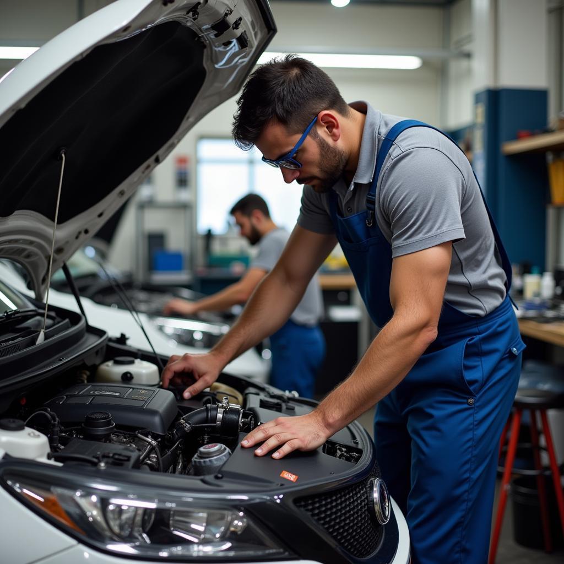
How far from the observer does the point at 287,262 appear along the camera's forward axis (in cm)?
183

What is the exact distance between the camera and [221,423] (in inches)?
53.9

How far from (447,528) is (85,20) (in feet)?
4.36

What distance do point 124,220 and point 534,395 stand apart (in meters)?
6.43

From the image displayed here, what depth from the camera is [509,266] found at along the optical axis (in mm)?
1656

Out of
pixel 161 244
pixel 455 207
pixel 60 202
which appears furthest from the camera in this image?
pixel 161 244

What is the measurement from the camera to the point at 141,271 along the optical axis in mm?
7969

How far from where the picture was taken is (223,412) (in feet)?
4.51

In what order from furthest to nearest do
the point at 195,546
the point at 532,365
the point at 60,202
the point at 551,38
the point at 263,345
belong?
1. the point at 551,38
2. the point at 263,345
3. the point at 532,365
4. the point at 60,202
5. the point at 195,546

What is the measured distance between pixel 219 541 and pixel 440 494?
2.17 ft

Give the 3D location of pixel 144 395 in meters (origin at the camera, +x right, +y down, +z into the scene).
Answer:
(-0.31, 0.25, 1.39)

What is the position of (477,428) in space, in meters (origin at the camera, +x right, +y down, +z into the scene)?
(0.47, 0.35, 1.49)

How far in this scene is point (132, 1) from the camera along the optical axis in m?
1.11

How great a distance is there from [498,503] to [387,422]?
1598 millimetres

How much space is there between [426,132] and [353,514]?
85cm

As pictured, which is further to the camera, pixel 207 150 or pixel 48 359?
pixel 207 150

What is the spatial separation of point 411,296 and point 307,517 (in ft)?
1.62

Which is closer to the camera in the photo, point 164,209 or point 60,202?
point 60,202

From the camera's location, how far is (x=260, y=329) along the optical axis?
71.4 inches

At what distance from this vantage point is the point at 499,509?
2520 mm

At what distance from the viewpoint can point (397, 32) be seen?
26.7ft

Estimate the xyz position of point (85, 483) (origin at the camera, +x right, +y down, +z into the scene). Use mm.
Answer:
(-316, 324, 1005)

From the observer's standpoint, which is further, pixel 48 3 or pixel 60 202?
pixel 48 3
